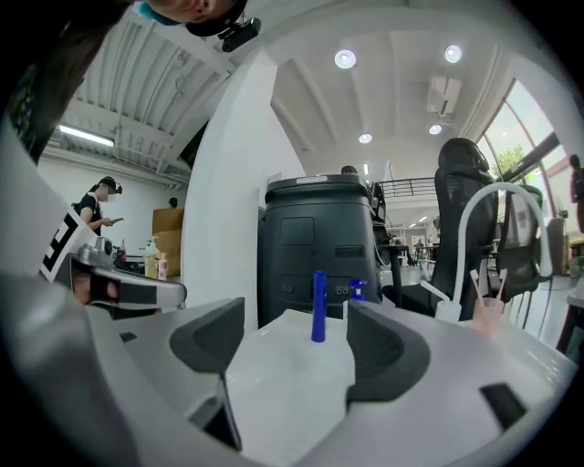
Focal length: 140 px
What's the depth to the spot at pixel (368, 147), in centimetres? 462.6
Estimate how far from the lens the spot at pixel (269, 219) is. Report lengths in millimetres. 677
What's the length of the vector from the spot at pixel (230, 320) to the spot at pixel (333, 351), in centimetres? 29.6
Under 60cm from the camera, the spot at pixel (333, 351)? Yep
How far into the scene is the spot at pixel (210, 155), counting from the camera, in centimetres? 45.9
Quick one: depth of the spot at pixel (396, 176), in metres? 4.271
